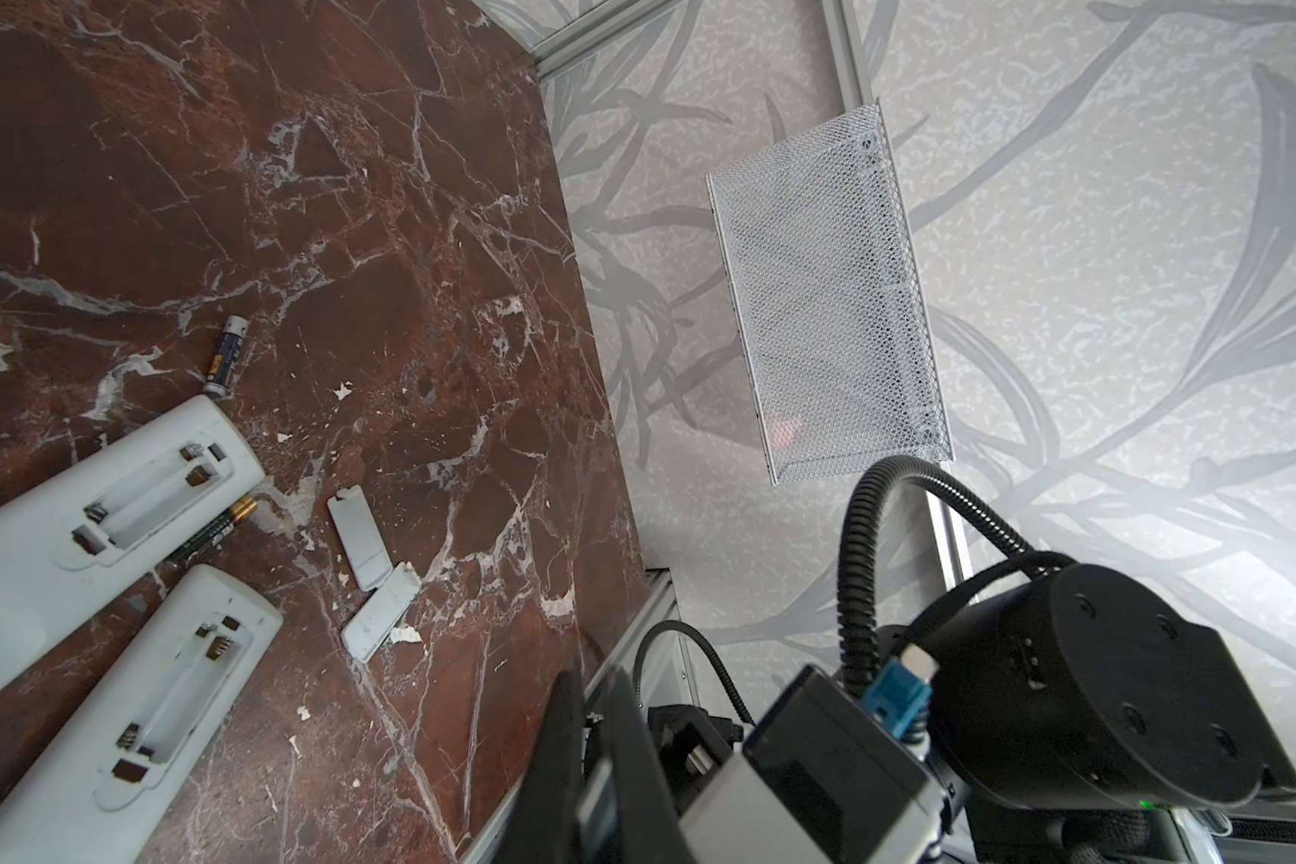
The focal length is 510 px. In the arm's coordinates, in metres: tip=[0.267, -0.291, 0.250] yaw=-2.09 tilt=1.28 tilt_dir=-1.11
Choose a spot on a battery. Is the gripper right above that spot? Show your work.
Battery: pixel (219, 373)
Going straight down, the gripper lands at: (43, 696)
Error right in the image ≈ 0.015 m
Error up in the image ≈ 0.139 m
Image right, in the arm's axes = (cos(yaw), sin(yaw)) = (cos(-2.09), sin(-2.09)) = (-0.496, -0.868)
Image up, in the arm's axes = (-sin(yaw), cos(yaw)) = (0.868, -0.496)
Move = error right · image right + error up · image up = 0.015 · (-0.496, -0.868) + 0.139 · (0.868, -0.496) = (0.113, -0.082) m
New position = tip + move = (0.267, -0.291) + (0.113, -0.082) = (0.380, -0.373) m
Length of the move = √(0.113² + (-0.082)²) = 0.140 m
Lined up (within 0.02 m)? 0.140 ≥ 0.02, so no
